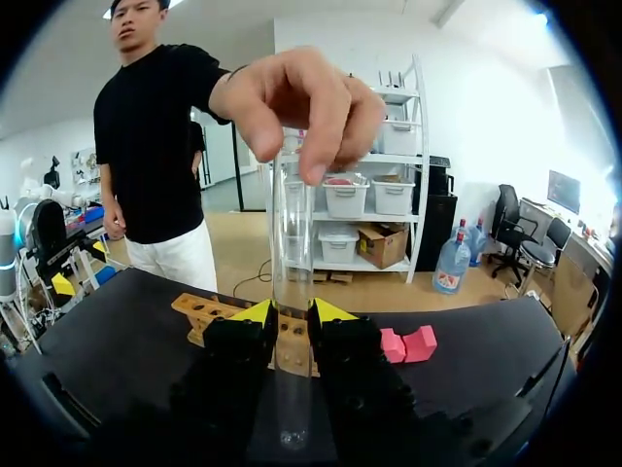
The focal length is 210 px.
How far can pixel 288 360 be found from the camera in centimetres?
8.3

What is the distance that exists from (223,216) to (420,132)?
125.24 inches

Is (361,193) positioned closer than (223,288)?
Yes

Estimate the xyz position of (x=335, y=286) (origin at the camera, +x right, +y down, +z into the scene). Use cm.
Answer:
(29.8, 48.1, 157.7)

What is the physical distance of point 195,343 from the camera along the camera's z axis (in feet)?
0.887

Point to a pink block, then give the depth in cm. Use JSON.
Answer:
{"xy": [408, 342], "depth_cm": 23.4}

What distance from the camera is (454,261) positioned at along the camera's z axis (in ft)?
3.836

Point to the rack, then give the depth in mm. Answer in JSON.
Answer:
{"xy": [209, 311], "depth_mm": 245}

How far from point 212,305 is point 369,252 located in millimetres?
1442

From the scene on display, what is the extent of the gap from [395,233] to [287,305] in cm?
147.7

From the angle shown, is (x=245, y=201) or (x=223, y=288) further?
(x=245, y=201)

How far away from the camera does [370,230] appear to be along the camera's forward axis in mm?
1471

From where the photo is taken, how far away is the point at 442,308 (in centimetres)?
114.4

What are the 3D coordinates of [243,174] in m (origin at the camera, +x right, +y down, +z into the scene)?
(-0.974, -0.916, 3.478)

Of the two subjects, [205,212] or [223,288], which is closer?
[223,288]

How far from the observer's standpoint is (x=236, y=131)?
3.098 metres

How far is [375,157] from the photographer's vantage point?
1223 mm

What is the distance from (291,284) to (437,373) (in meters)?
0.287

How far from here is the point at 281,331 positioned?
3.67 inches

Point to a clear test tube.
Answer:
(293, 282)
